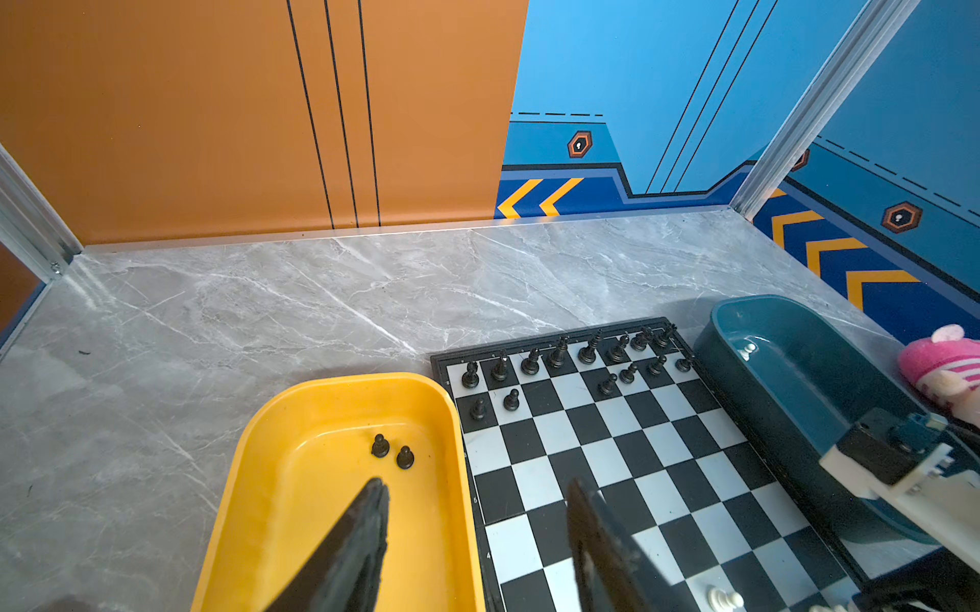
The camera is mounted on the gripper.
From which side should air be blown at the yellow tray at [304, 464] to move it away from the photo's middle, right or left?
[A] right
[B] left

A

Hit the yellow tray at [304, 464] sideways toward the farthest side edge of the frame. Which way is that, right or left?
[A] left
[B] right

B

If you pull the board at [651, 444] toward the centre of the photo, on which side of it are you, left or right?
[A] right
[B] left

B

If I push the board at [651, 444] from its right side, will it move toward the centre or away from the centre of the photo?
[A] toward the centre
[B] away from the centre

A

